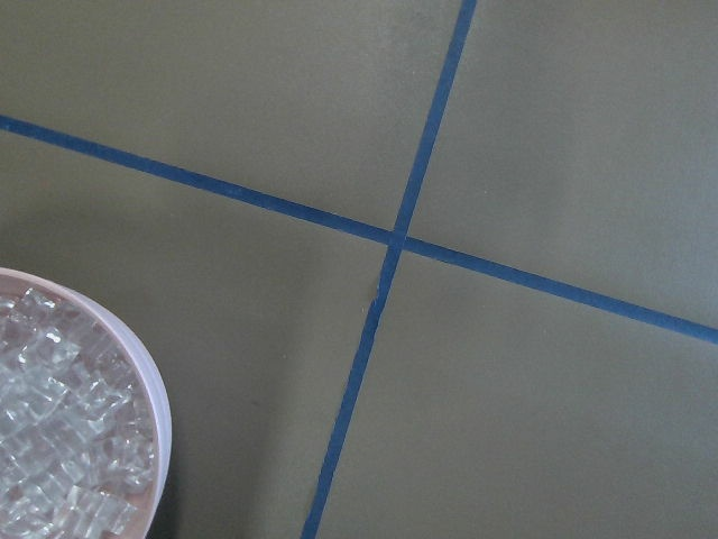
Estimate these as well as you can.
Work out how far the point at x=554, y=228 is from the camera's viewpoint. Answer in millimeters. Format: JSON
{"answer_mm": 373}
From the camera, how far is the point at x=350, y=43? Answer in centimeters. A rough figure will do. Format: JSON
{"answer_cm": 37}
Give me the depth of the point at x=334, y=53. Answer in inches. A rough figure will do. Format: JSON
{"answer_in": 15}
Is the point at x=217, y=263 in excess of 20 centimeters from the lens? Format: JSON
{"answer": true}
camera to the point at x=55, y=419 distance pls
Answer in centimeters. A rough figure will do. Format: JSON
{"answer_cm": 31}
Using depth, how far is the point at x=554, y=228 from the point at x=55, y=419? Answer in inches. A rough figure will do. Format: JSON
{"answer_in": 14}
